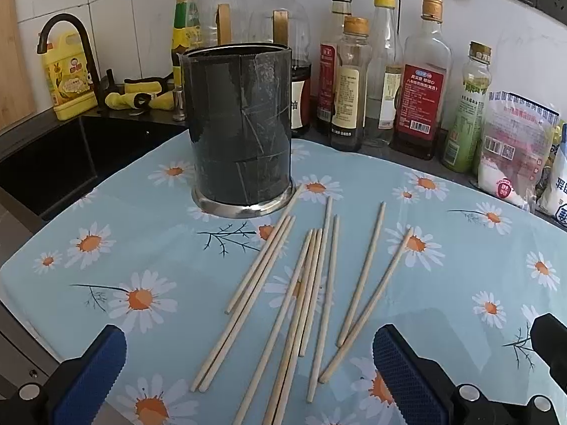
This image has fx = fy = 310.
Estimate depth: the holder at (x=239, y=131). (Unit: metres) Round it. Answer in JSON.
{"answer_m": 0.26}
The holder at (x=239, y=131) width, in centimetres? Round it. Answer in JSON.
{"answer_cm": 10}
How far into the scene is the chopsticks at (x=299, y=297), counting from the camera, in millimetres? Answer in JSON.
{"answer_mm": 239}
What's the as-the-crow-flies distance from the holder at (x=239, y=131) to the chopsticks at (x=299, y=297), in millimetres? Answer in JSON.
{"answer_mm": 152}
